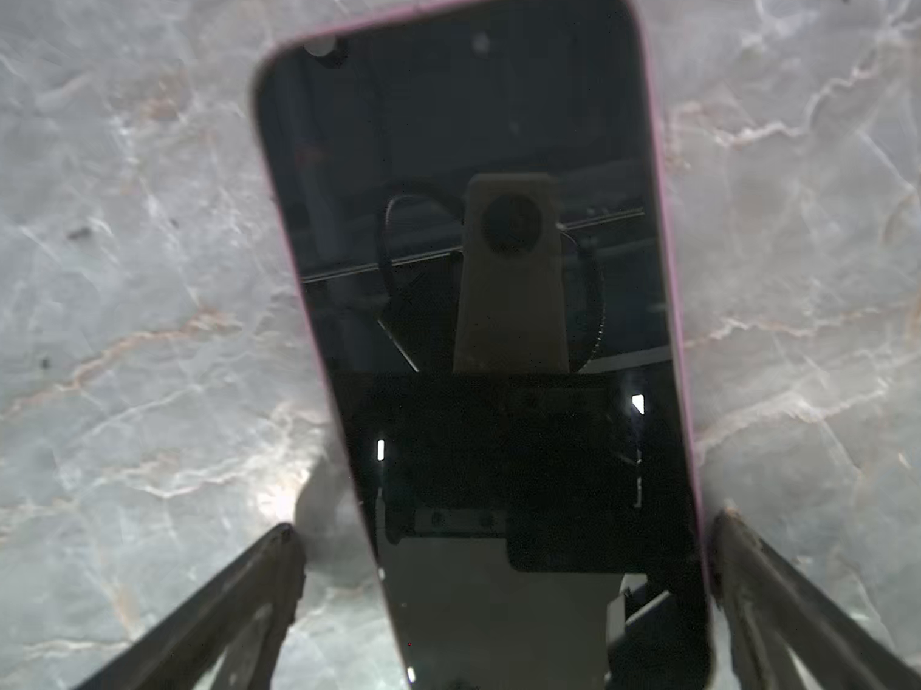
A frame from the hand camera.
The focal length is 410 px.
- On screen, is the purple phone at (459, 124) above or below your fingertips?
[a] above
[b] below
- [a] above
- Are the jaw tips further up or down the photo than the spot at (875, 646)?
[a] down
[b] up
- [b] up
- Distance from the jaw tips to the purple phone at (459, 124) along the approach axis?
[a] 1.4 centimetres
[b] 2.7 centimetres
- [b] 2.7 centimetres
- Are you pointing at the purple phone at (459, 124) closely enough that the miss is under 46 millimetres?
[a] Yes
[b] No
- [b] No
